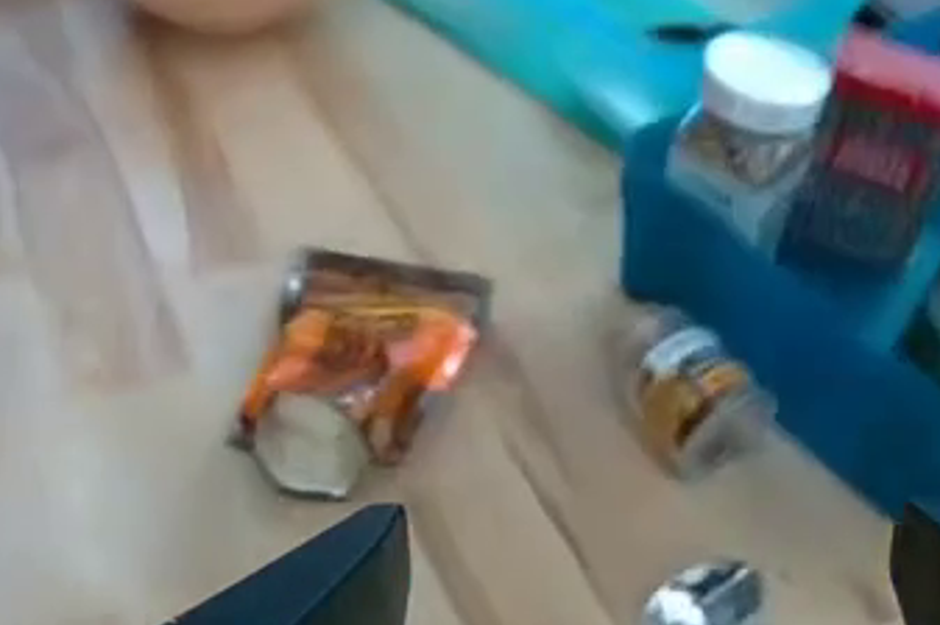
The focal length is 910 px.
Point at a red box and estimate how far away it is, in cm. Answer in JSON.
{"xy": [893, 157], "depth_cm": 38.4}
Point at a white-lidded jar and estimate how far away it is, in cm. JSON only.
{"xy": [754, 107], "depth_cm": 29.8}
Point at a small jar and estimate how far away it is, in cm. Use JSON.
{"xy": [693, 400], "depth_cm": 30.3}
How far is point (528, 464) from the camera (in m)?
0.321
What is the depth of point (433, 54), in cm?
49.1
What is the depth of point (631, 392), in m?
0.325
